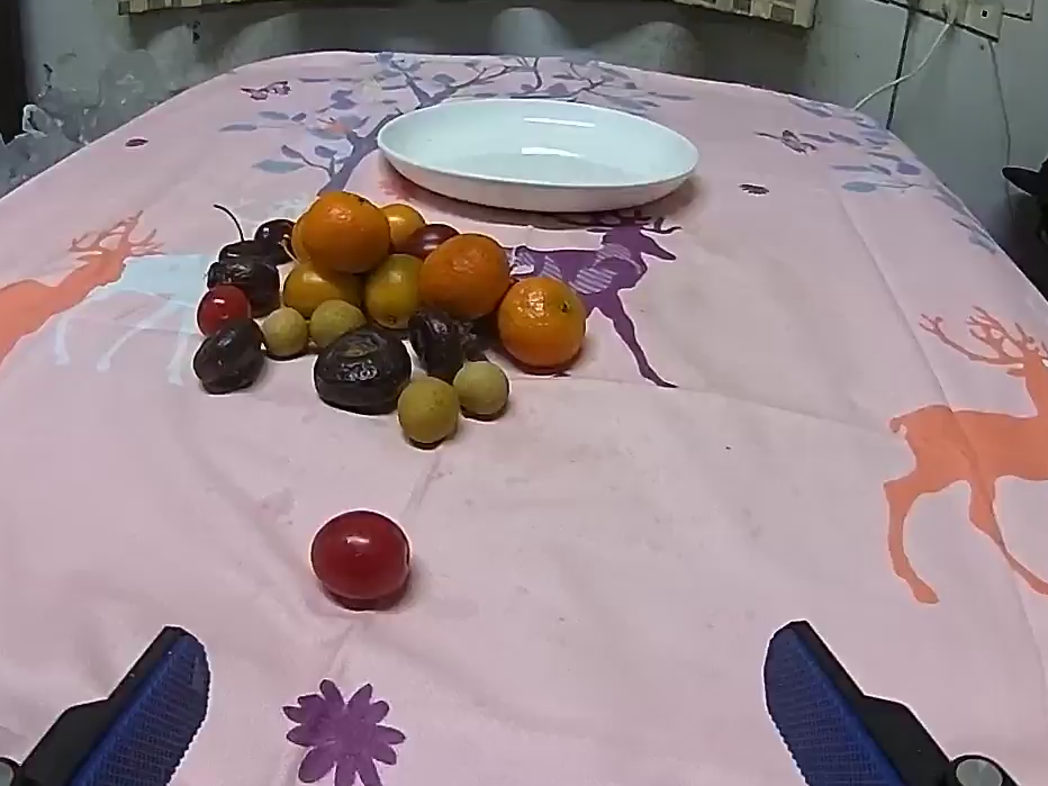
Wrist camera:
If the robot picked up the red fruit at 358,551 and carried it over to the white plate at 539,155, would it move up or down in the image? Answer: up
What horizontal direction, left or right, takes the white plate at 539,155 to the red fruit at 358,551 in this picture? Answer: left
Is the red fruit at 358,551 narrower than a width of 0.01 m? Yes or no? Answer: No
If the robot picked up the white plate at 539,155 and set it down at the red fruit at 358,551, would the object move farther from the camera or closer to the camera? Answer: closer
